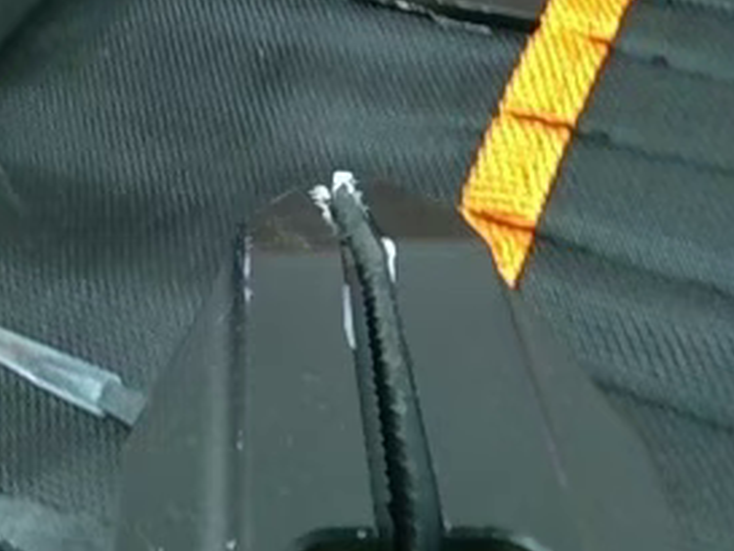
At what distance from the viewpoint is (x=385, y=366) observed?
0.069 meters

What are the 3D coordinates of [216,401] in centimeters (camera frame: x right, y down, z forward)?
(-0.9, 0.8, 6.6)

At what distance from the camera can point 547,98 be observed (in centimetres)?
13.8

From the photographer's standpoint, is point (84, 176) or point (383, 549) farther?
point (84, 176)

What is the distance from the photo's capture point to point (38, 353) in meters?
0.122

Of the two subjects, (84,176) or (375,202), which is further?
(84,176)

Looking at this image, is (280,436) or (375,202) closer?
(280,436)

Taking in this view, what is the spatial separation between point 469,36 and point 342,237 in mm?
73

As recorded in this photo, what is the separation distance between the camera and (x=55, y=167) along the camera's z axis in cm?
14.2

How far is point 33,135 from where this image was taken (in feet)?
0.477

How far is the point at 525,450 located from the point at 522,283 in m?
0.059

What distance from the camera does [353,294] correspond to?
0.074 m

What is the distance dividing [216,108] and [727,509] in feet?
0.265

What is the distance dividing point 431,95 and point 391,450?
0.280 ft

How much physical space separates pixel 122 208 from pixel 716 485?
0.250 feet

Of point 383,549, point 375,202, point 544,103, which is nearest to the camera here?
point 383,549

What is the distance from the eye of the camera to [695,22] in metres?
0.145

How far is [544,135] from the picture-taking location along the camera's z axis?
135 millimetres

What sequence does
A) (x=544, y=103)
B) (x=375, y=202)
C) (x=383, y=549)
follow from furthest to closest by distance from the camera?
(x=544, y=103) → (x=375, y=202) → (x=383, y=549)

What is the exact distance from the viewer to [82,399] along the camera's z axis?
0.118 meters

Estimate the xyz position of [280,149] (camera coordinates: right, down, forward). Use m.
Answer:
(-0.012, -0.017, 0.141)

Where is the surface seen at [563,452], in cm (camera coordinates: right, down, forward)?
(1.1, 1.0, 6.6)
